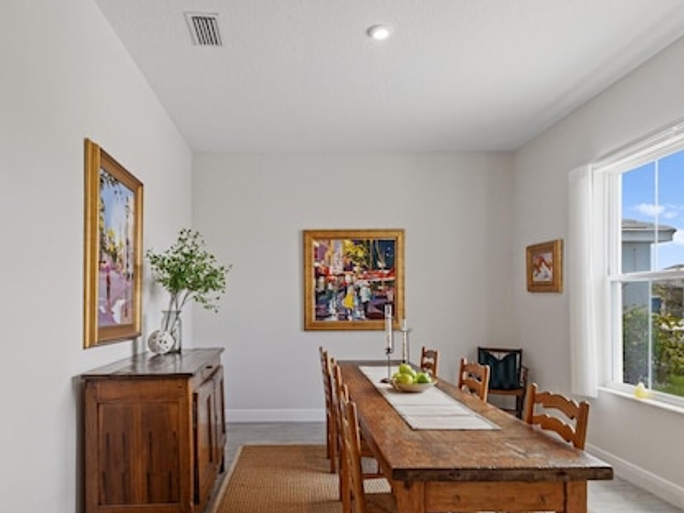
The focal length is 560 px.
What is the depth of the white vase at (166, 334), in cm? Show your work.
Opposite edges: (165, 310), (164, 354)
True size ≈ 31.3 cm
Apparent size = √((165 − 164)² + (354 − 310)²) = 44 px
Depth = focal length × true size / apparent size = 560 × 31.3 / 44 = 398.4 cm
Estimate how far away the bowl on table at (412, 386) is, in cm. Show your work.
Opposite edges: (390, 384), (434, 385)
True size ≈ 23.5 cm
Apparent size = √((434 − 390)² + (385 − 384)²) = 44 px
Depth = focal length × true size / apparent size = 560 × 23.5 / 44 = 299.1 cm
